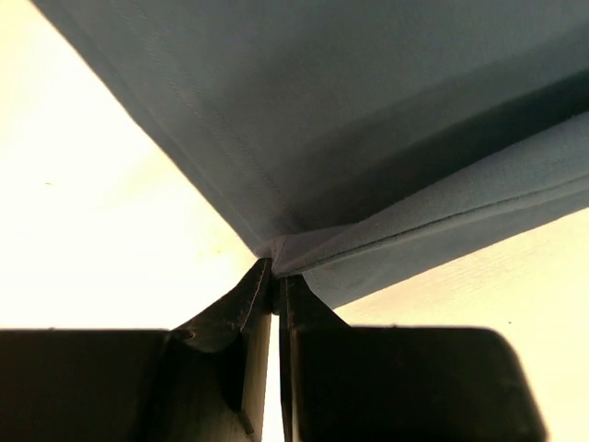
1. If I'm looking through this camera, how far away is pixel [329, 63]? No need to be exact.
5 in
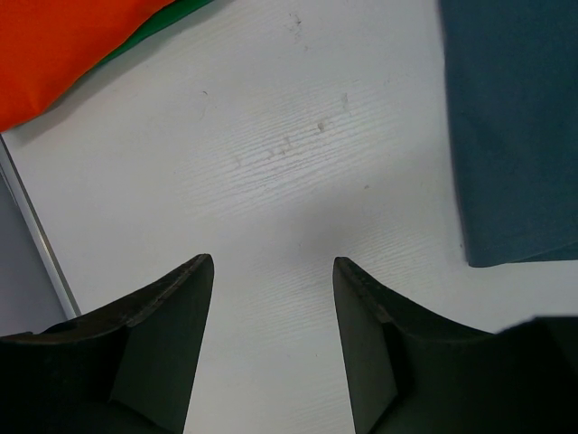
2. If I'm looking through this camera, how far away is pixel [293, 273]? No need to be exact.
12 in
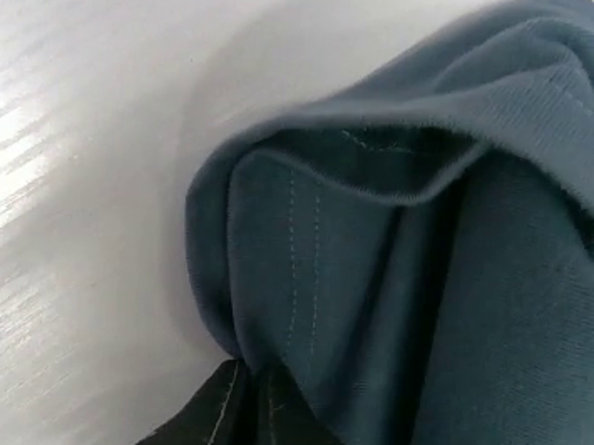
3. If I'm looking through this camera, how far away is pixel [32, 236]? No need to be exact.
5 in
